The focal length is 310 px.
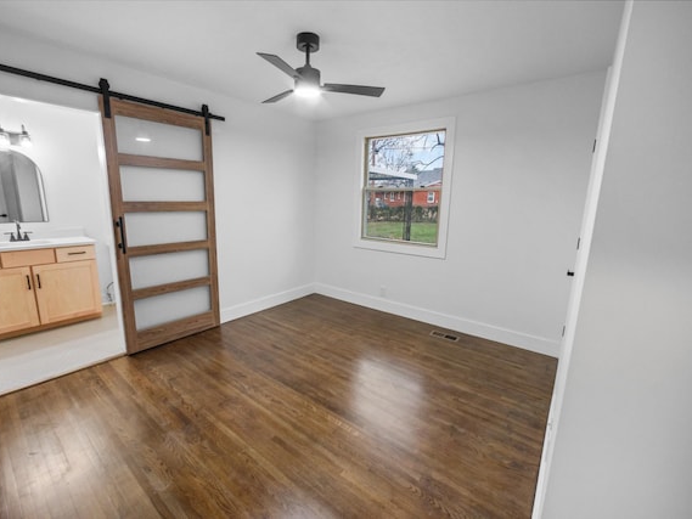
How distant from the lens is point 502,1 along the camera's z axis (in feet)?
5.91

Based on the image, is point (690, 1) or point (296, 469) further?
point (296, 469)

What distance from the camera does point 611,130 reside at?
3.26ft

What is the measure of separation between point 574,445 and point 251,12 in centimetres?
272

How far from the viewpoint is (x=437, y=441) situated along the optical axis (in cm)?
207

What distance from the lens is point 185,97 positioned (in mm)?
3131

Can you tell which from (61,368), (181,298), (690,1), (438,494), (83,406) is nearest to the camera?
(690,1)

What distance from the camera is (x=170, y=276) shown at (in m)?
3.29

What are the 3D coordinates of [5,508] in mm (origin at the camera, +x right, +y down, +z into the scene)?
(-1688, 1234, 1470)

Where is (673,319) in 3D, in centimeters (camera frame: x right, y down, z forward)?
(101, 18, 102)

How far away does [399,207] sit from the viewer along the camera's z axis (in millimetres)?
4170

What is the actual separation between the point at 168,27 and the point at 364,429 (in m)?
3.04

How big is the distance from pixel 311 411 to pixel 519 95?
3458 millimetres

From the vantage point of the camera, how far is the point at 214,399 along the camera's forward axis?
2.38 m

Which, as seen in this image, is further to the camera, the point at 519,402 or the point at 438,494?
the point at 519,402

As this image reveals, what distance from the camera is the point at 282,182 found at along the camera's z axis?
14.3 ft

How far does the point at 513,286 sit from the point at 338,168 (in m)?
2.75

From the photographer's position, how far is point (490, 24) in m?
2.05

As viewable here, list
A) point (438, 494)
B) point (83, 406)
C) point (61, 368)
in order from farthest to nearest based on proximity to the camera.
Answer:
1. point (61, 368)
2. point (83, 406)
3. point (438, 494)

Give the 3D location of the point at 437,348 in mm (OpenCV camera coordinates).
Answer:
(957, 940, 3359)

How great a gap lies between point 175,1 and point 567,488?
3048 millimetres

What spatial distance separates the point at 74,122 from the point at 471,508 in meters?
5.60

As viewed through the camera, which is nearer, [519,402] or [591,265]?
[591,265]
